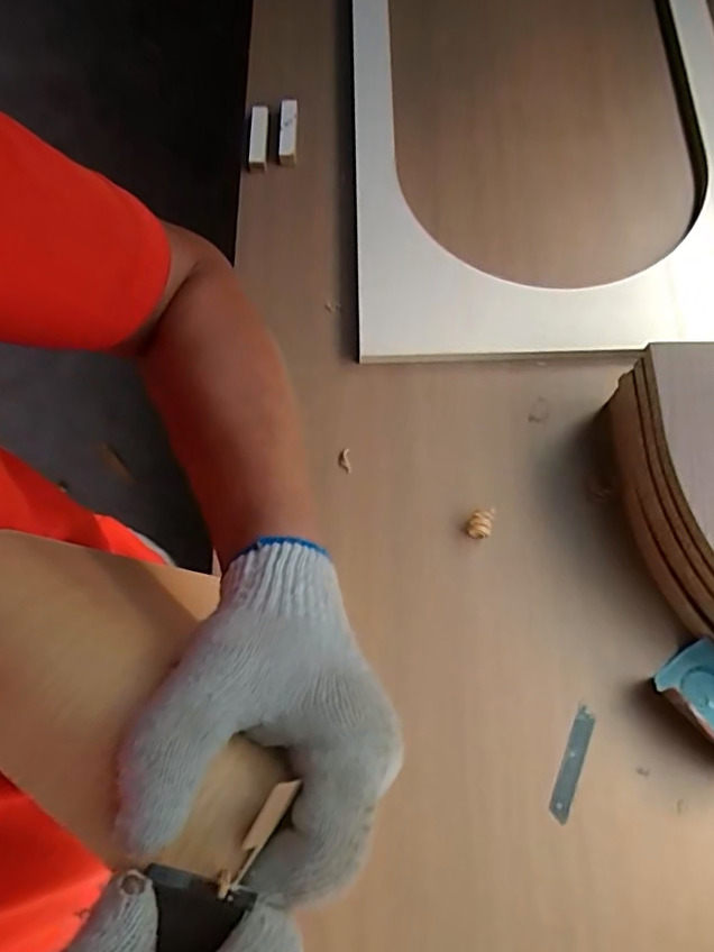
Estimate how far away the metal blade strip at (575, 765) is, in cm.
58.1
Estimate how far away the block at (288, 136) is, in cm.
79.9
